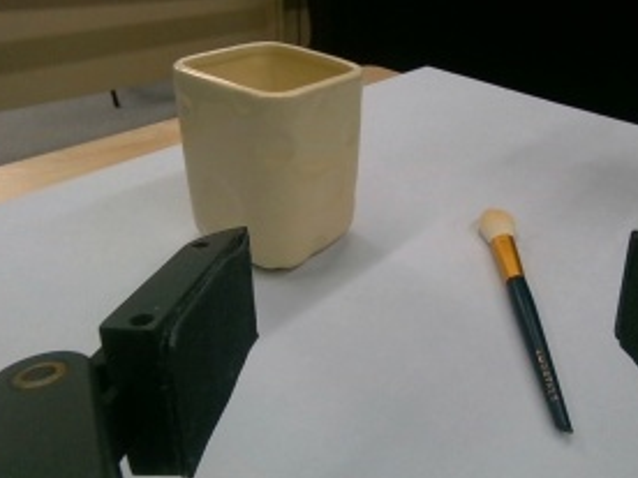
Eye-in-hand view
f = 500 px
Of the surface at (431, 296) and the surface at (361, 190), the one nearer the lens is the surface at (431, 296).
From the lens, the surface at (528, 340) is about 10 inches away.
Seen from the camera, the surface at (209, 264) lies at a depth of 3 inches.
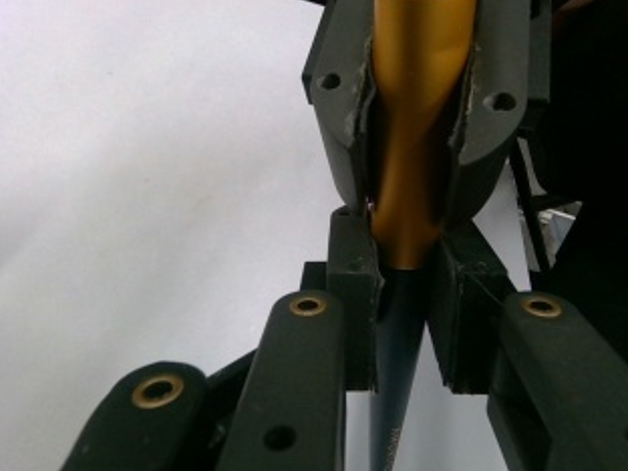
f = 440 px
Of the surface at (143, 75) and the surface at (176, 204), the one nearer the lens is the surface at (176, 204).
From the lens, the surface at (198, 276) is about 9 inches away.
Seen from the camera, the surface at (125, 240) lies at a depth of 9 inches.
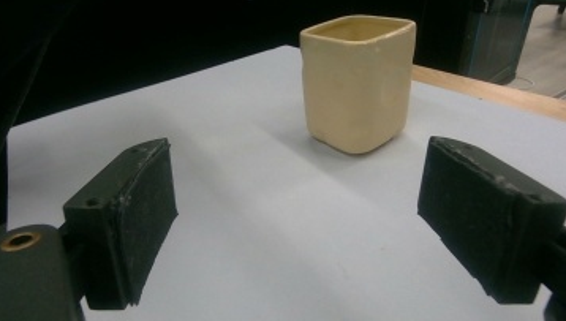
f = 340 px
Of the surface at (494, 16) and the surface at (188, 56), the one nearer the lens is the surface at (188, 56).
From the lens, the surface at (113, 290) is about 3 inches away.
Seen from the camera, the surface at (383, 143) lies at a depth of 13 inches.
